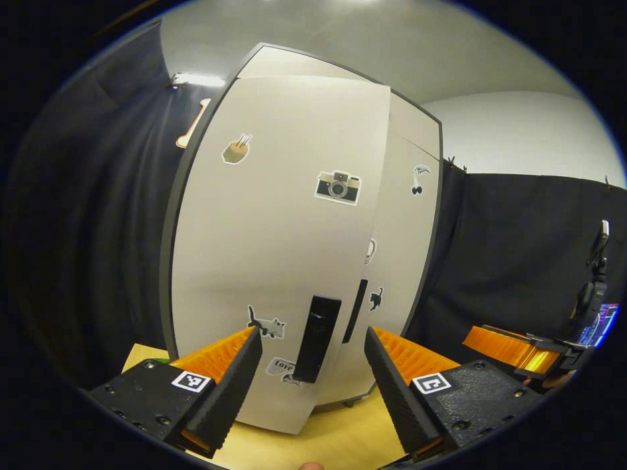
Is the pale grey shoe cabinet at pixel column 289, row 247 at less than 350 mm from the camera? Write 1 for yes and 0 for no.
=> 1
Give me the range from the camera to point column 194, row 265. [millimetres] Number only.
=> 230
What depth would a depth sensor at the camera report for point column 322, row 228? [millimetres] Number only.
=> 233
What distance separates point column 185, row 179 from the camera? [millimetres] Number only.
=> 232
